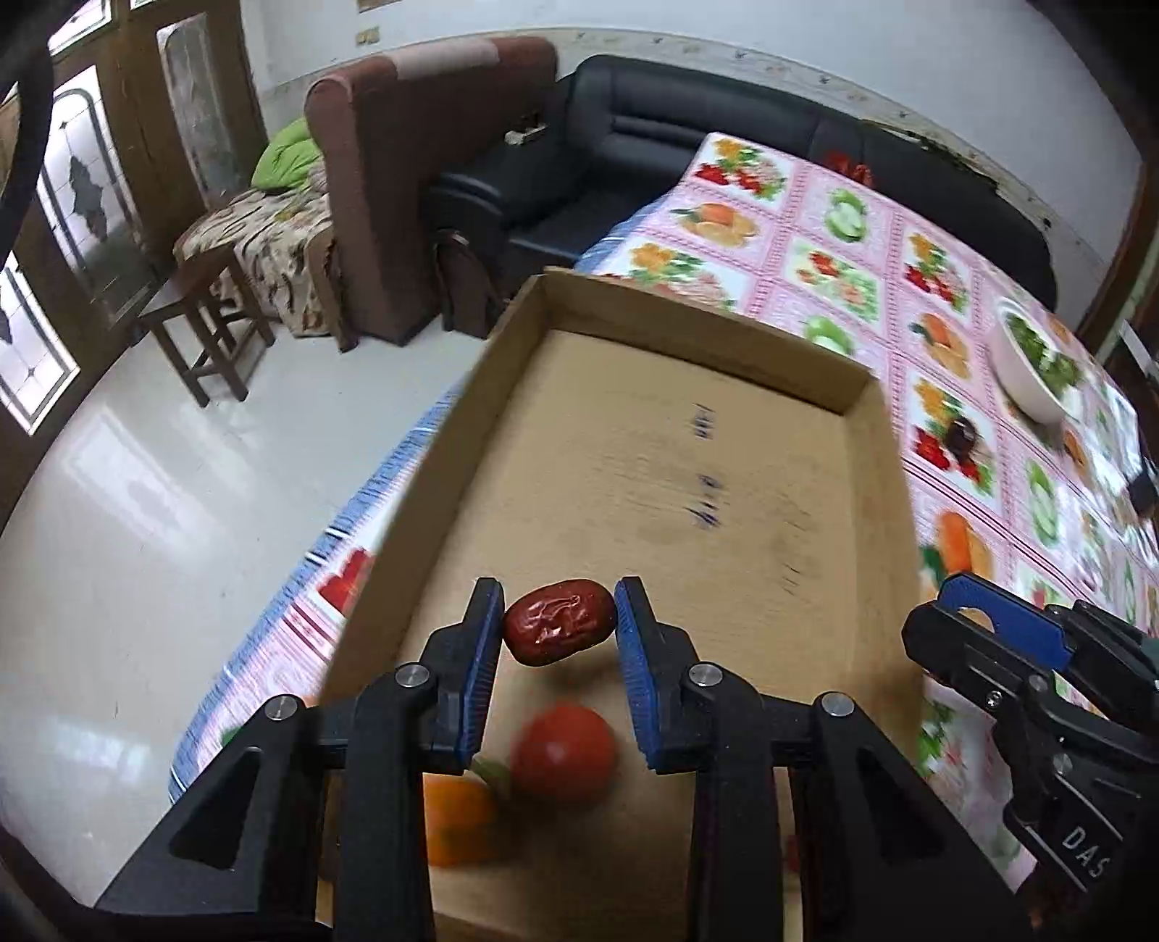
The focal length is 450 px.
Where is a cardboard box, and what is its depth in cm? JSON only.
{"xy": [710, 456], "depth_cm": 20.8}
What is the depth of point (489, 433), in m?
0.21
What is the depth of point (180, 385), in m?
1.38
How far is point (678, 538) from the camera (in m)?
0.18
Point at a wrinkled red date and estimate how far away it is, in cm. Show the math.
Pixel: (569, 616)
Edge pixels: (544, 586), (573, 653)
Apparent size = √((573 − 544)² + (653 − 586)²) = 73 px
Physical size ≈ 1.9 cm
Distance from the camera = focal length × physical size ÷ apparent size = 450 × 1.9 ÷ 73 = 11.7 cm
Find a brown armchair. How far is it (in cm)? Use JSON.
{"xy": [392, 119], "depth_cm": 79.7}
